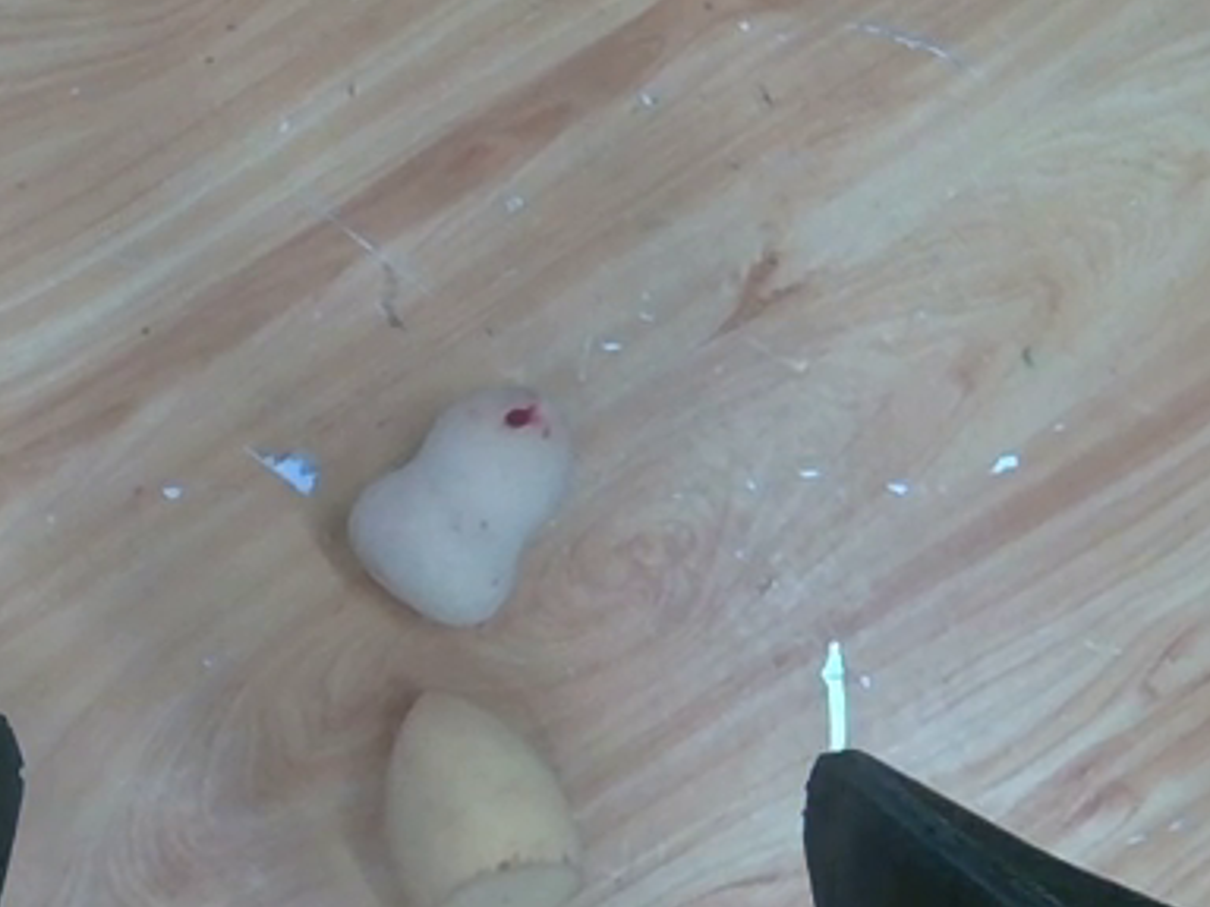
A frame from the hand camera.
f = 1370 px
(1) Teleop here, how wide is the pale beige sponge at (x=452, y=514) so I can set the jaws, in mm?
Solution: 30 mm
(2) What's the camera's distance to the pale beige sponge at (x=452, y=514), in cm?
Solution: 28.1 cm
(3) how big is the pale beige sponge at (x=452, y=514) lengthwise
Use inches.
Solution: 2.0 in
